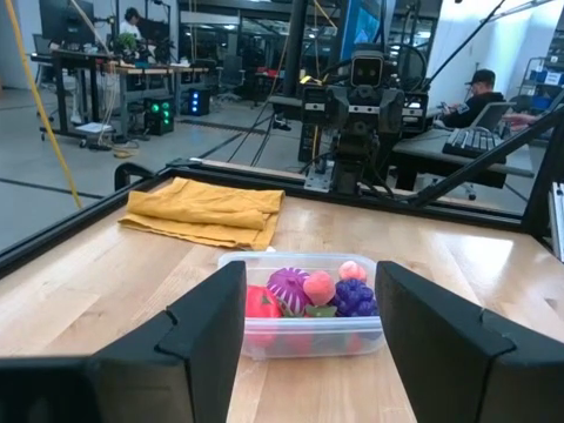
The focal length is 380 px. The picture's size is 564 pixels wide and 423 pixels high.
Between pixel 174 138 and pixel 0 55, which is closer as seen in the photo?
pixel 174 138

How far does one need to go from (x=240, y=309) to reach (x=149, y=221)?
0.508 m

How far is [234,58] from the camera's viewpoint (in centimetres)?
553.8

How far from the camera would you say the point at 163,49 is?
201.02 inches

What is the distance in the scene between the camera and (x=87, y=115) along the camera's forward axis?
459.7cm

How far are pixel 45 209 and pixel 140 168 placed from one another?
235.5 centimetres

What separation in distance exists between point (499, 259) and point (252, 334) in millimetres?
476

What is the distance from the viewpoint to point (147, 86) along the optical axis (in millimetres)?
5112

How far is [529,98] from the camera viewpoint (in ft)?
13.886

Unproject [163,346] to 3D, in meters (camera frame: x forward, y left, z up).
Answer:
(0.060, 0.019, -0.022)

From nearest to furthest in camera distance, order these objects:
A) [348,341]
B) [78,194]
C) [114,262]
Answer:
[348,341], [114,262], [78,194]

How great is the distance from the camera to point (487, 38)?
4.202 meters

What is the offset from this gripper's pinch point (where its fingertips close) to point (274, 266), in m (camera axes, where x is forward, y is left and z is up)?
(0.304, 0.018, -0.039)

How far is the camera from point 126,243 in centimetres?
50.9

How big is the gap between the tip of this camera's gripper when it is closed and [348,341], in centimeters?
25.2

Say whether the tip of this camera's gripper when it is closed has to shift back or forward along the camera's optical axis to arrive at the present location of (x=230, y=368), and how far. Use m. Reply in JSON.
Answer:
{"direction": "back", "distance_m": 0.024}

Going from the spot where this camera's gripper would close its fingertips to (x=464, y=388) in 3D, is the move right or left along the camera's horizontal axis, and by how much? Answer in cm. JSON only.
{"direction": "right", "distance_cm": 2.2}

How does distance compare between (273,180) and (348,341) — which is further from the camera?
(273,180)

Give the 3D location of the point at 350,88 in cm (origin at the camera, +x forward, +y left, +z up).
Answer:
(58.3, -10.5, 18.7)

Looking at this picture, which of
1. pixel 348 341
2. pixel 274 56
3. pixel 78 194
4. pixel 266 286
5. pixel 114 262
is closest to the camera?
pixel 348 341

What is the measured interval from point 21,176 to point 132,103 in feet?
6.869

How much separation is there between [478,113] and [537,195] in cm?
319.9

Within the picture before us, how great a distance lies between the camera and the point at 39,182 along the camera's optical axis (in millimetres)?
3064

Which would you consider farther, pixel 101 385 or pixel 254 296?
pixel 254 296

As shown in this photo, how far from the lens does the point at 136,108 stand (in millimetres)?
5006

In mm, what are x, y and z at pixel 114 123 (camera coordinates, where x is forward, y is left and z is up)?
(4646, 2058, 1074)

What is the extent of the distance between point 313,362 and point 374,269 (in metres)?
0.124
